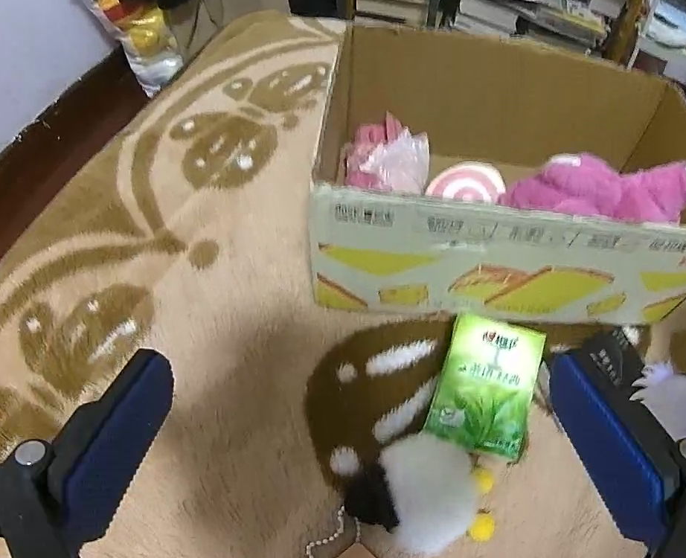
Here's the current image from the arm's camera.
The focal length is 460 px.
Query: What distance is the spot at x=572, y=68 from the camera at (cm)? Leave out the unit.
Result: 25.8
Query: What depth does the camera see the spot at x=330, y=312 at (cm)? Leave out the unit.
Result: 28.0
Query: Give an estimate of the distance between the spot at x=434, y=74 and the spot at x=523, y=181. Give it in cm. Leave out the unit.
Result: 10.6
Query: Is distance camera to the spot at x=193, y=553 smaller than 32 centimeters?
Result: yes
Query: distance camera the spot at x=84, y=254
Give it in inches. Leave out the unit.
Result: 12.2
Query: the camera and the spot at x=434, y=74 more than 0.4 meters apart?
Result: no
